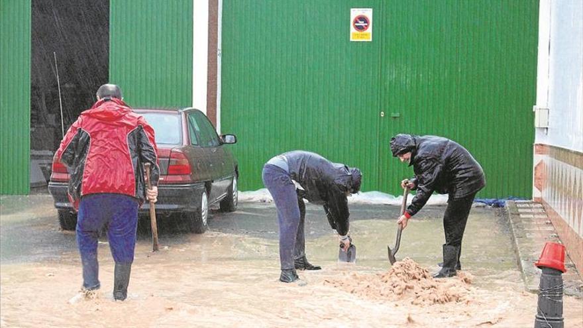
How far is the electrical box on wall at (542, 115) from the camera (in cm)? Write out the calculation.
Endpoints: (541, 106), (541, 128)
Actual span ≈ 35.7 cm
Span in pixels = 128 - 106 = 22 px
Focal length ≈ 1390 px
Distance = focal length * actual span / span in pixels = 1390 * 35.7 / 22 = 2255.6 cm
